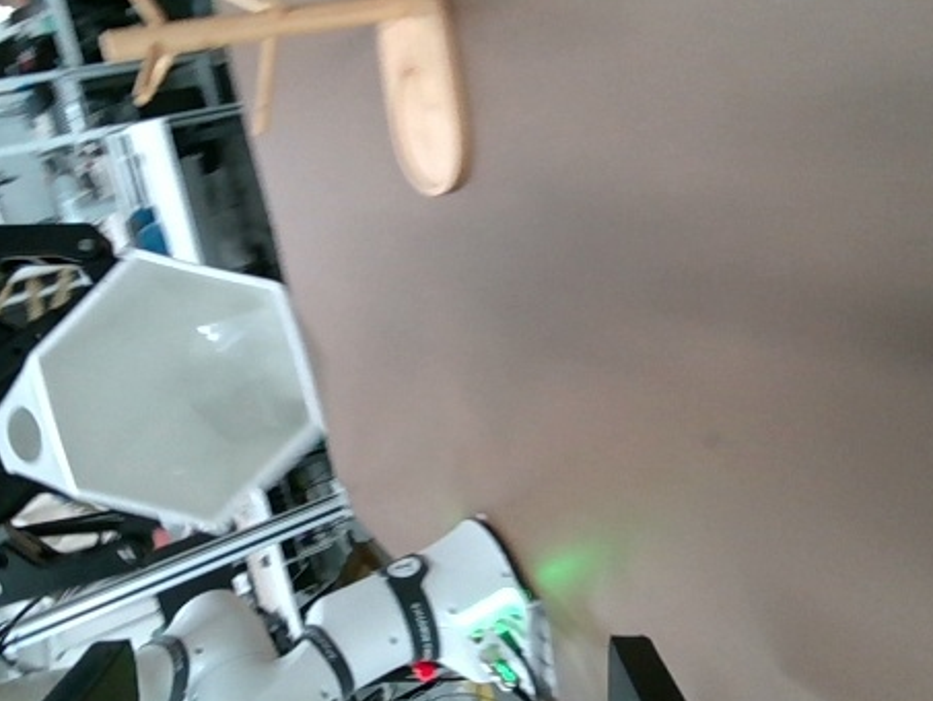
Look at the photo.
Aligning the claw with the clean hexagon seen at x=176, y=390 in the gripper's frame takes 0.060 meters left and 0.043 meters up.
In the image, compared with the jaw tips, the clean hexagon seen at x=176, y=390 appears higher.
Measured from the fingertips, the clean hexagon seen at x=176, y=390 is 0.101 meters away.
